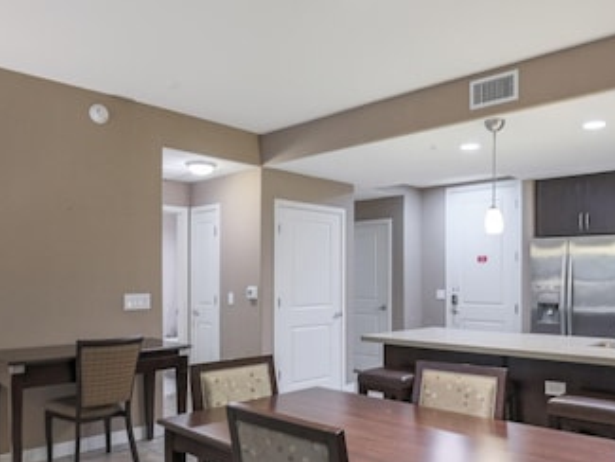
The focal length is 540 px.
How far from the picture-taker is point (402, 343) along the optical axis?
3.75m

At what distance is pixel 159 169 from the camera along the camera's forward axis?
473cm

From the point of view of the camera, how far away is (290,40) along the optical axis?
3.31 metres

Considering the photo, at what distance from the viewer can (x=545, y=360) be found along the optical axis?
10.5 ft

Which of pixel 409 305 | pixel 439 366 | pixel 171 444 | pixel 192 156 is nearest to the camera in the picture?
pixel 171 444

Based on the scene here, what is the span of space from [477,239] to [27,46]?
4699 millimetres

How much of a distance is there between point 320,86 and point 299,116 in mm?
785

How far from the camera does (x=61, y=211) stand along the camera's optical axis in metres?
4.17

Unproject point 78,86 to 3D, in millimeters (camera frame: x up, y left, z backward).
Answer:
(1051, 1676, -4275)

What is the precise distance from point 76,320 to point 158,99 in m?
1.83

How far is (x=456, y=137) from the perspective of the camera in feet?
13.8

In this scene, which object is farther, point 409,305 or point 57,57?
point 409,305

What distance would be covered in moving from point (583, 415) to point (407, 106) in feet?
8.24

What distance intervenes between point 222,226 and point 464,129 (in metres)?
2.81

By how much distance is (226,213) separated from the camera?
576 centimetres

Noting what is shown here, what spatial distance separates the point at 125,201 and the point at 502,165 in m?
3.45

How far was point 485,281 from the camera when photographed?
20.1ft

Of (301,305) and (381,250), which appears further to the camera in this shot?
(381,250)

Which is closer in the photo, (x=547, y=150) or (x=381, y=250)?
(x=547, y=150)

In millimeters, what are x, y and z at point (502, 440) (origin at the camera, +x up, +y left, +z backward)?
(-761, -711, -1856)

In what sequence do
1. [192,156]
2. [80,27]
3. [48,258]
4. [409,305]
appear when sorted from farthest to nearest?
[409,305]
[192,156]
[48,258]
[80,27]

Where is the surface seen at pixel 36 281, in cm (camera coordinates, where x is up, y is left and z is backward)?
(-38, 192, -401)

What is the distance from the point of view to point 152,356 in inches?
156
